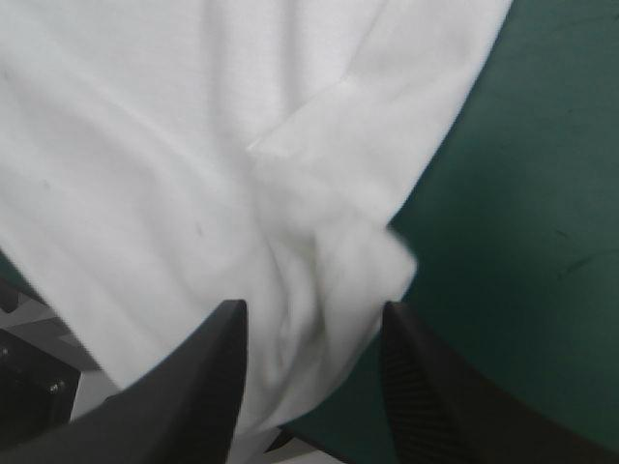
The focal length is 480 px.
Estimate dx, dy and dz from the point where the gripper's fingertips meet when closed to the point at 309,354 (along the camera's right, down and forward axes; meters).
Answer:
(-0.001, 0.022, 0.055)

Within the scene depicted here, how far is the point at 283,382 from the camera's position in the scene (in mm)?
184

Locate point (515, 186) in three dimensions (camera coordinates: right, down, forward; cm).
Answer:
(6.7, -0.8, 15.6)

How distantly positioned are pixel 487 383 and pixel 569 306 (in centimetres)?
9.0

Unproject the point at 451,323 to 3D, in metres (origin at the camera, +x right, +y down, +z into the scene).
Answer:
(0.050, 0.040, 0.168)

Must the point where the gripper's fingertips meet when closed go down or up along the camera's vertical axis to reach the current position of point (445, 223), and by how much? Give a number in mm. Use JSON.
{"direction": "up", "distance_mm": 27}

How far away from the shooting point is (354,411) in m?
0.182

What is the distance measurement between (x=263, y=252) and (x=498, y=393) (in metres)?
0.116

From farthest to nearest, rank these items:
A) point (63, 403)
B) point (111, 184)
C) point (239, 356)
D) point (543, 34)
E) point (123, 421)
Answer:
point (63, 403) > point (111, 184) > point (543, 34) > point (239, 356) > point (123, 421)

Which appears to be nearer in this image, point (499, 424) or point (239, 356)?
point (499, 424)

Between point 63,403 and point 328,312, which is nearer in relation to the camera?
point 328,312

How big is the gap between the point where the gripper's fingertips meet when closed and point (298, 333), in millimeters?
55

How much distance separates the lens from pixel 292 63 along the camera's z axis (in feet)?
0.560

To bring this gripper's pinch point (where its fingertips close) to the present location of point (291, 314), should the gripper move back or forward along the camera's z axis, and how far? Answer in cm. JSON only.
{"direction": "forward", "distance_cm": 5.5}

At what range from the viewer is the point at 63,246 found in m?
0.210

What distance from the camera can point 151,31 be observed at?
0.617ft

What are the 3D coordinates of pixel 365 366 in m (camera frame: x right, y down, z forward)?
(0.021, 0.059, 0.179)

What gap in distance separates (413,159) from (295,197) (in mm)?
43

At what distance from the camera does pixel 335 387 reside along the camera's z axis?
183 mm

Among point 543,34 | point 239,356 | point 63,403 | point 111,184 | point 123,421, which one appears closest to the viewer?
point 123,421

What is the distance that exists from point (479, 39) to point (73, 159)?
0.545 ft

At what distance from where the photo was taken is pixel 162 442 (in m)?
0.063

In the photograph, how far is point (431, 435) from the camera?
79 mm

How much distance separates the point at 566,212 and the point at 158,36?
160 millimetres

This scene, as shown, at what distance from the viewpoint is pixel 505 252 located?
16.0 cm

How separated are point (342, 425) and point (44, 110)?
17.9cm
